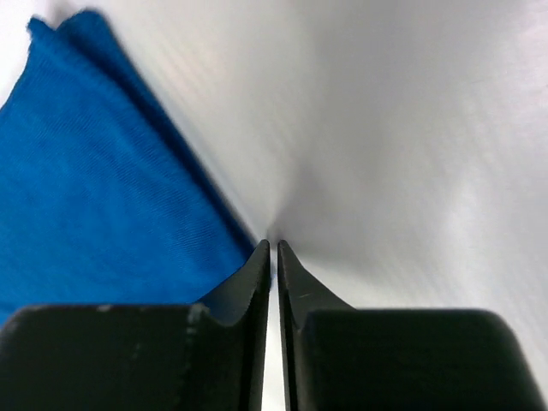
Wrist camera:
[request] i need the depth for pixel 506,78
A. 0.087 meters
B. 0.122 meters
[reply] A. 0.087 meters
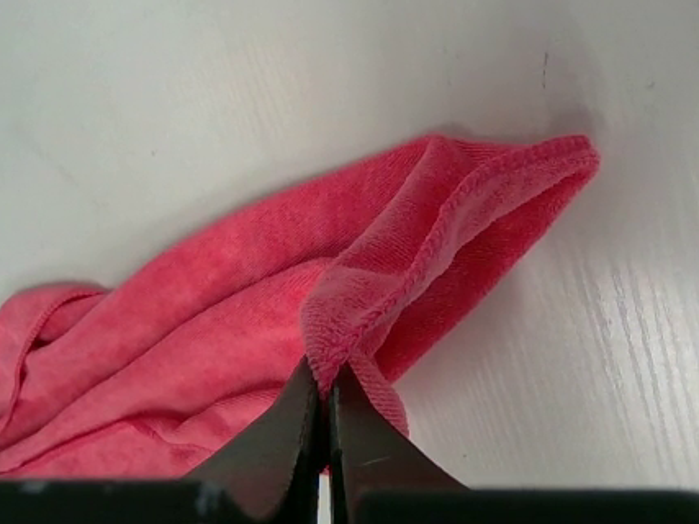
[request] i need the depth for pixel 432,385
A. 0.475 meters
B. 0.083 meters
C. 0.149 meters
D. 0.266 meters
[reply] D. 0.266 meters
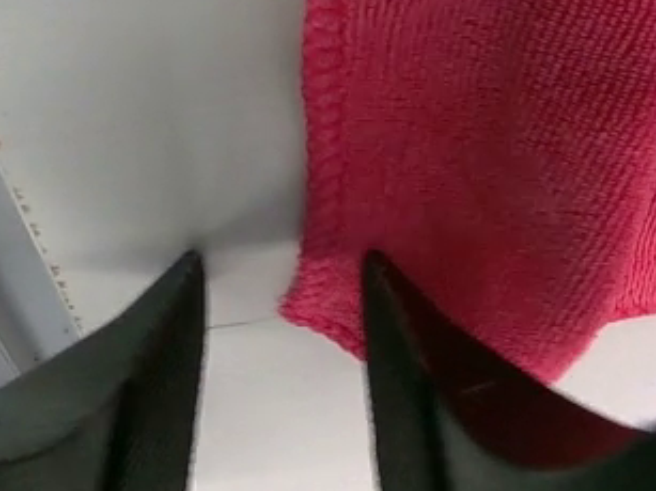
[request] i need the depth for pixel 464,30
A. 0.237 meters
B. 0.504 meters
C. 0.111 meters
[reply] C. 0.111 meters
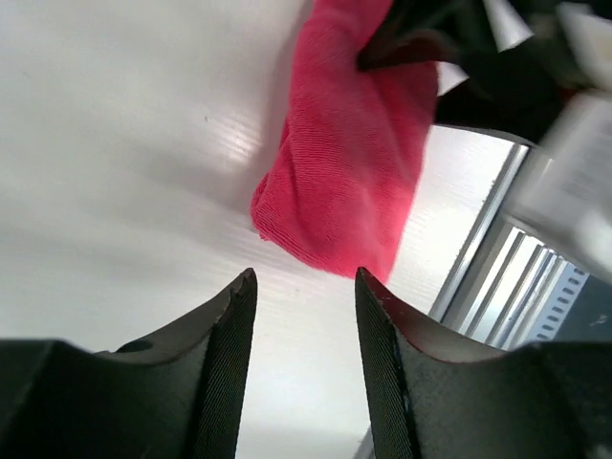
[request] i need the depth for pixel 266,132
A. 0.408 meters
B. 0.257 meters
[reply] B. 0.257 meters
